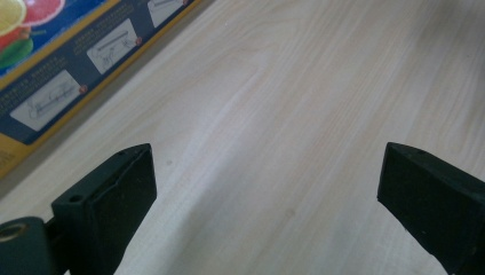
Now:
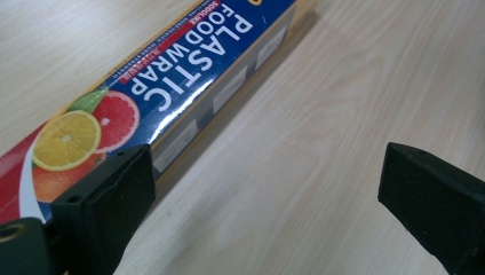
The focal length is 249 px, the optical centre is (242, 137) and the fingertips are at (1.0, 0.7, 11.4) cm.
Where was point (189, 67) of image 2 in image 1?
out of view
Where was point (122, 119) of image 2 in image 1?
[48, 1]
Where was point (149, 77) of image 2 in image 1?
out of view
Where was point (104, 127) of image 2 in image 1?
[29, 7]
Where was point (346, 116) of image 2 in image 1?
[286, 32]
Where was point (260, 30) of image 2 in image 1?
out of view
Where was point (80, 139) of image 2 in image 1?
[5, 14]
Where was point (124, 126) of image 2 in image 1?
[49, 7]
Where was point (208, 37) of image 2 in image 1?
out of view
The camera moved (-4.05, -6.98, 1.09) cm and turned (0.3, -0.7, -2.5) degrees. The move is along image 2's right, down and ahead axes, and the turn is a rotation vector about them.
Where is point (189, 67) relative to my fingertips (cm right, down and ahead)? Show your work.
Match in image 1: out of view, so can't triangulate
Estimated depth ≈ 14.6 cm
Right of the camera = (x - centre x) × depth / focal length = (189 - 242) × 14.6 / 249 = -3.1 cm
Down from the camera = (y - centre y) × depth / focal length = (67 - 137) × 14.6 / 249 = -4.1 cm
From the fingertips = (right, down, depth) - fingertips = (-3.1, -4.1, 14.6) - (1.0, 0.7, 11.4) = (-4.1, -4.8, 3.2) cm
Between the fingers? no
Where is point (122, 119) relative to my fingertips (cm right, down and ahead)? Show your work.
Match in image 1: (48, 1)
Lens distortion: small
With the camera's turn undone = (48, 1) rotated by (-0.3, 0.7, 2.5) degrees = (59, -4)
Disparity in y = -4 - 119 = -123 px
Pixels from centre = -4 - 137 = -141 px
Depth = (focal length × move down - pixels from centre × move ahead) / disparity = (249 × (-6.98) - (-141) × 1.09) / (-123) = (-1738.02 - (-153.69)) / (-123) = -1584.33 / (-123) = 12.9 cm
Right of the camera = (x - centre x) × depth / focal length = (122 - 242) × 12.9 / 249 = -6.2 cm
Down from the camera = (y - centre y) × depth / focal length = (119 - 137) × 12.9 / 249 = -0.9 cm
From the fingertips = (right, down, depth) - fingertips = (-6.2, -0.9, 12.9) - (1.0, 0.7, 11.4) = (-7.2, -1.6, 1.5) cm
Between the fingers? no
